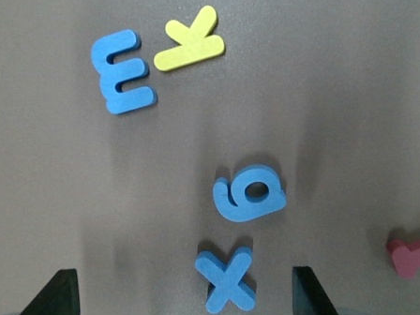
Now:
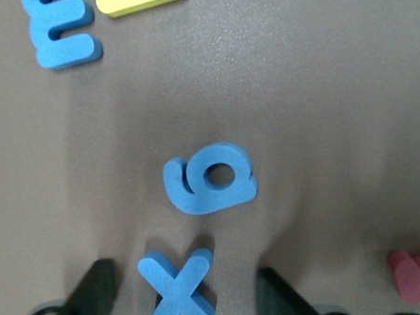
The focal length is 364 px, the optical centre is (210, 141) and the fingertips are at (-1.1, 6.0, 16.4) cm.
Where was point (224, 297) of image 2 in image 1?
[262, 283]
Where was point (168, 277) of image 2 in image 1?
[219, 271]
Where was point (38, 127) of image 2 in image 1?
[108, 160]
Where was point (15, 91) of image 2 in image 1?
[87, 132]
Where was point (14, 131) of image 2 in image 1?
[88, 164]
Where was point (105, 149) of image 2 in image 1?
[163, 174]
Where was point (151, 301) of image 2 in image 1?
[205, 290]
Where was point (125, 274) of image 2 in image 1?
[182, 270]
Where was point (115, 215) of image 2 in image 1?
[173, 224]
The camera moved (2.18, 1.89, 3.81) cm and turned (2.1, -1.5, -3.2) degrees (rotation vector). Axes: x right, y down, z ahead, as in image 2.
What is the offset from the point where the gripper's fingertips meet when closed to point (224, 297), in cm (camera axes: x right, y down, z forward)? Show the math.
In image 1: (262, 283)
Lens distortion: small
Corrected for the turn = (262, 283) rotated by (-2.1, 1.5, 3.2) degrees = (264, 302)
Disparity in x = 264 - 224 = 40 px
Pixels from centre = 264 - 210 = 54 px
Depth = (focal length * move right - pixels from centre * move ahead) / disparity = (364 * 2.18 - 54 * 3.81) / 40 = (793.52 - 205.74) / 40 = 587.78 / 40 = 14.7 cm
Right of the camera = (x - centre x) * depth / focal length = (224 - 210) * 14.7 / 364 = 0.6 cm
Down from the camera = (y - centre y) * depth / focal length = (297 - 141) * 14.7 / 364 = 6.3 cm
From the fingertips = (right, down, depth) - fingertips = (0.6, 6.3, 14.7) - (-1.1, 6.0, 16.4) = (1.7, 0.3, -1.7) cm
Between the fingers? yes
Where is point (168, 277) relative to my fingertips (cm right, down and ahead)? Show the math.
In image 1: (219, 271)
Lens distortion: small
Corrected for the turn = (219, 271) rotated by (-2.1, 1.5, 3.2) degrees = (221, 287)
Disparity in x = 221 - 168 = 53 px
Pixels from centre = 221 - 210 = 11 px
Depth = (focal length * move right - pixels from centre * move ahead) / disparity = (364 * 2.18 - 11 * 3.81) / 53 = (793.52 - 41.91) / 53 = 751.61 / 53 = 14.2 cm
Right of the camera = (x - centre x) * depth / focal length = (168 - 210) * 14.2 / 364 = -1.6 cm
Down from the camera = (y - centre y) * depth / focal length = (277 - 141) * 14.2 / 364 = 5.3 cm
From the fingertips = (right, down, depth) - fingertips = (-1.6, 5.3, 14.2) - (-1.1, 6.0, 16.4) = (-0.5, -0.7, -2.2) cm
Between the fingers? yes
